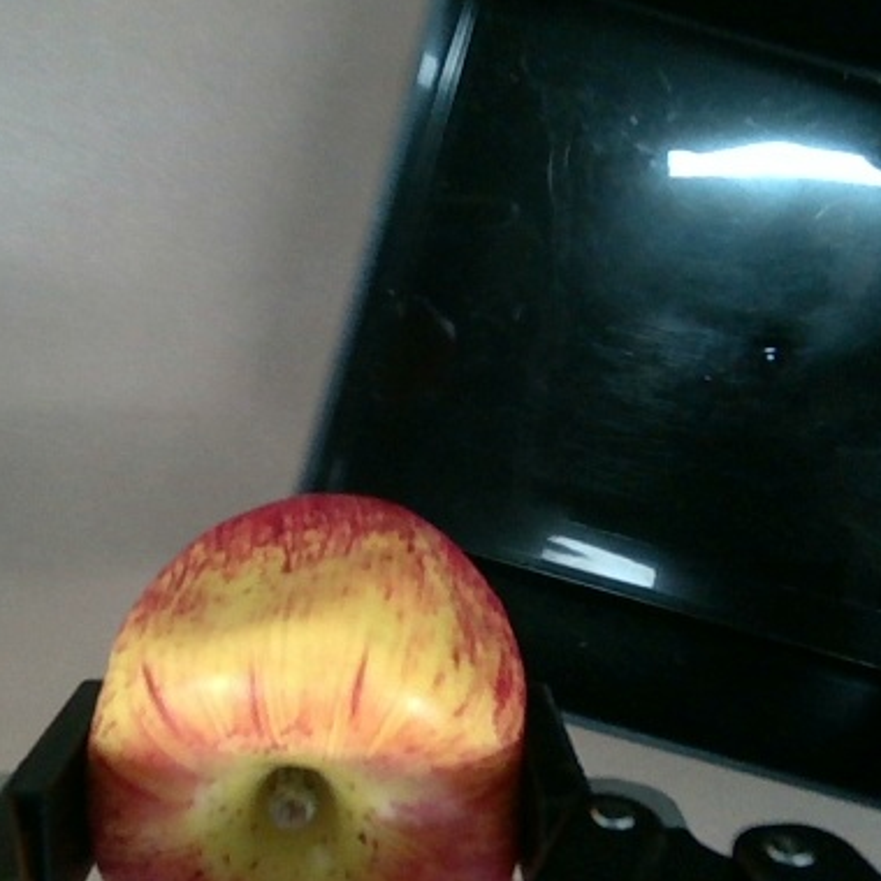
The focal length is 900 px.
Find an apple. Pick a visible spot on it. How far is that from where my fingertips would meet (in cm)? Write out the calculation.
Where the fingertips would meet: pixel (312, 750), depth ≈ 16.4 cm
Apple: pixel (307, 731), depth ≈ 11.8 cm
Ahead = object depth - fingertip depth = 11.8 - 16.4 = -4.6 cm
Right of the fingertips ≈ 0.2 cm
Down from the fingertips ≈ -2.0 cm
Total distance = sqrt(ahead^2 + right^2 + down^2) = sqrt((-4.6)^2 + 0.2^2 + (-2.0)^2) = 5.0 cm
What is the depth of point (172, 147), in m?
0.350
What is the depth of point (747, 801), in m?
0.391
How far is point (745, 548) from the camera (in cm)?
36.6
